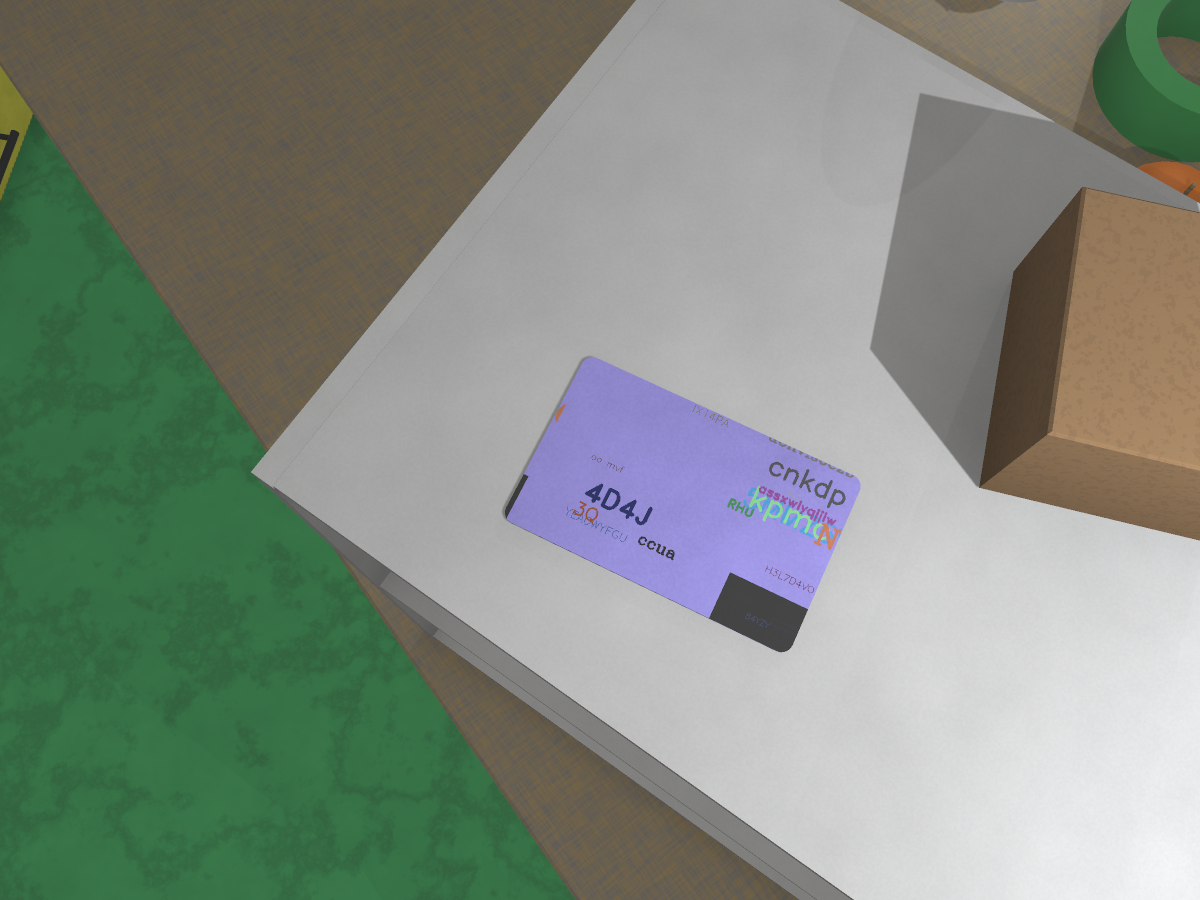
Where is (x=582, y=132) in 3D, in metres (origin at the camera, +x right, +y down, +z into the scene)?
(-0.005, -0.098, 0.344)

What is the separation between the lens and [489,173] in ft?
2.33

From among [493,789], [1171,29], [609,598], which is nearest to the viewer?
[609,598]

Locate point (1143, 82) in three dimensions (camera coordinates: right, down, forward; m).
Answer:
(0.332, -0.224, 0.682)

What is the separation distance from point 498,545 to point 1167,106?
22.74 inches

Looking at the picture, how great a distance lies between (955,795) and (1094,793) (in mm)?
36

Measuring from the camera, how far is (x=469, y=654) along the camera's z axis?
616mm

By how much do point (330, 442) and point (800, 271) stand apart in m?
0.14

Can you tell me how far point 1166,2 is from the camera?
27.34 inches

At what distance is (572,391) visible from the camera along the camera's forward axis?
0.32 metres

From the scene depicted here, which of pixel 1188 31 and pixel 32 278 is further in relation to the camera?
pixel 32 278

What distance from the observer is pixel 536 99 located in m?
0.73

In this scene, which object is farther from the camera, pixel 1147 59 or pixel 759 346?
pixel 1147 59

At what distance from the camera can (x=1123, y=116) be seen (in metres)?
0.71

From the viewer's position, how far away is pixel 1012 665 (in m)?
0.30

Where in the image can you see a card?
(685,503)

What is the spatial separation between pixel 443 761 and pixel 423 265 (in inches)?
44.20

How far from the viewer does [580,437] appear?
0.31 m
